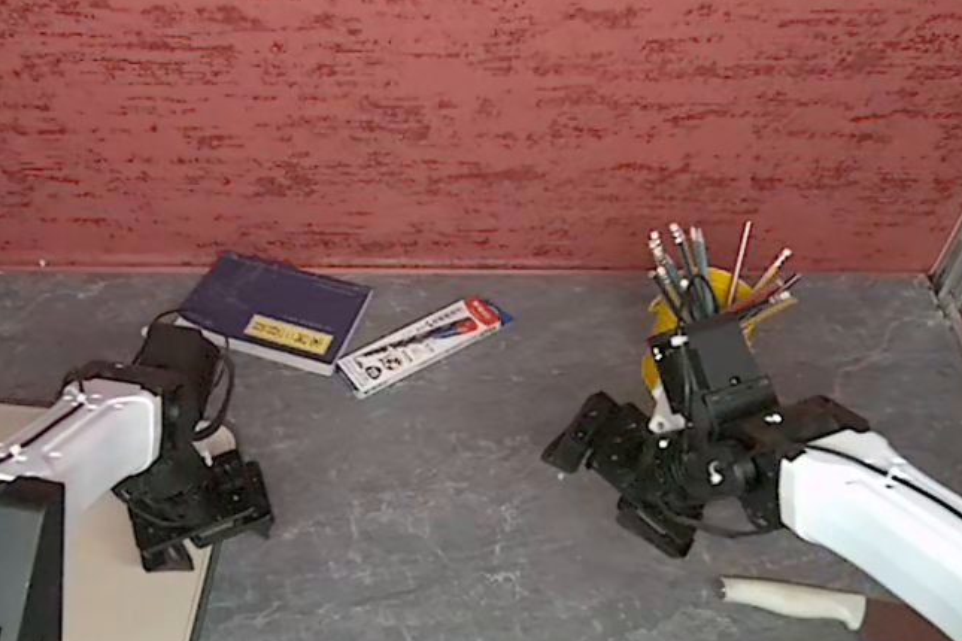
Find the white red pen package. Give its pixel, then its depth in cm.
(449, 330), 116.2 cm
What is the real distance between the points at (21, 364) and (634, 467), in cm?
67.0
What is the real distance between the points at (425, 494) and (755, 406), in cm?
39.9
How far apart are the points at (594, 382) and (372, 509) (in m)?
0.280
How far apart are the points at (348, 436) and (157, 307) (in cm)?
27.6
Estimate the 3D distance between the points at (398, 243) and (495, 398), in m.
0.233
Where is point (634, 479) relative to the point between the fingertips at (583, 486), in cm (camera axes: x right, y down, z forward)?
1.9, -1.7, -10.7
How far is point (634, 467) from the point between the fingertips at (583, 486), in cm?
11.3
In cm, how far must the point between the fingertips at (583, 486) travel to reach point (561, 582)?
11.6
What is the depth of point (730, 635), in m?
0.960
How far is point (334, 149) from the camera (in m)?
1.133
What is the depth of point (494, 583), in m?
0.991
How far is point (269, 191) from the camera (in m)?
1.183
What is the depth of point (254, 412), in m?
1.114
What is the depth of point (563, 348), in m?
1.172
